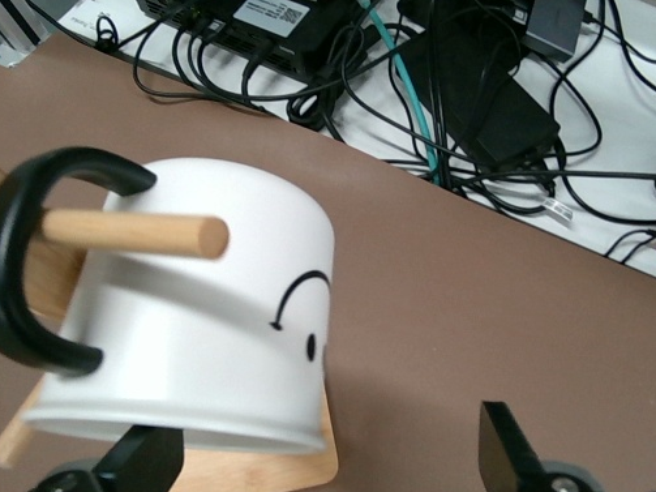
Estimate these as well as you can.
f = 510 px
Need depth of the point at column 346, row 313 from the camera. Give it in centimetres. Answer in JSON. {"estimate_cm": 44.5}
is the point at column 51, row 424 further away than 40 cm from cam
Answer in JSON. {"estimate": false}
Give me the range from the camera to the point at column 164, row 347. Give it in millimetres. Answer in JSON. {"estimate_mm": 143}
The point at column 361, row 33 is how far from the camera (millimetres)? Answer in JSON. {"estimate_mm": 550}
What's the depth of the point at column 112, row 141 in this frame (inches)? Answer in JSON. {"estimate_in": 21.5}
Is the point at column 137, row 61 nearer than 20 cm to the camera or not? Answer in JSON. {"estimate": false}
